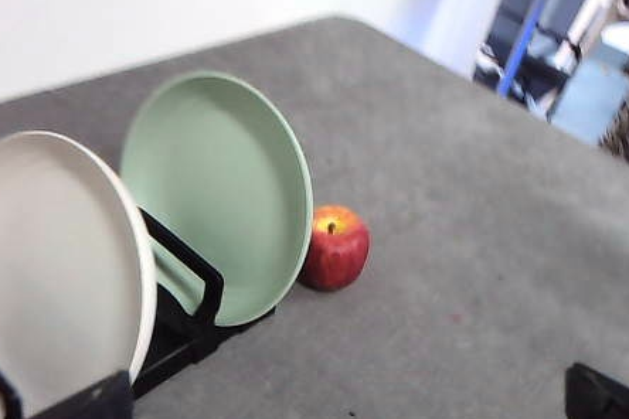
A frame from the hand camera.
- fingertip-to-apple lateral offset (millimeters): left: 11
- tool tip to the green plate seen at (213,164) (millimeters): 432
- forward TCP travel left to the apple (millimeters): 427
